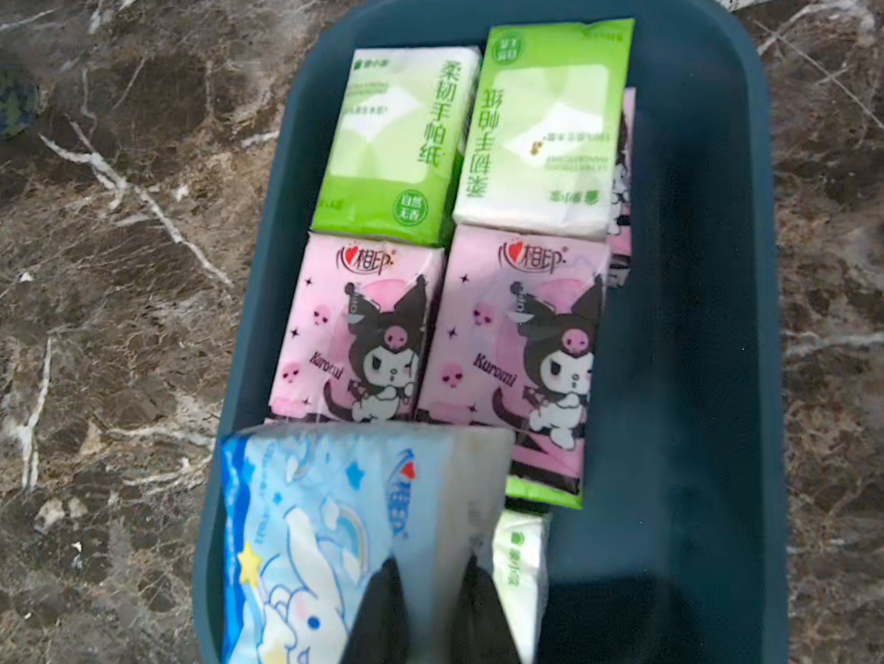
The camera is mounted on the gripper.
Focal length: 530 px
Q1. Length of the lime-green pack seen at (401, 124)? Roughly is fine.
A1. 7 cm

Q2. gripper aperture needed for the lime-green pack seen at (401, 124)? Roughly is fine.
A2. 5 cm

